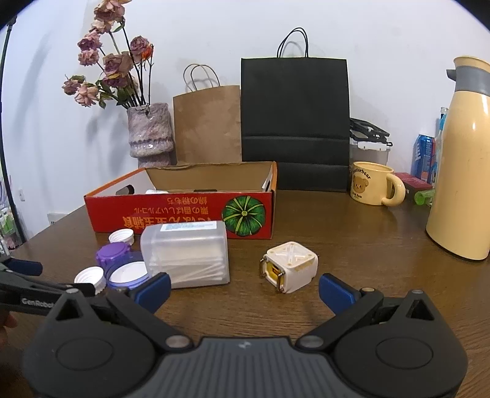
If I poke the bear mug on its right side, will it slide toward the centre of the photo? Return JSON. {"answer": "yes"}
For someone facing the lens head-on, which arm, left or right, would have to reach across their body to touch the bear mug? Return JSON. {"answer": "right"}
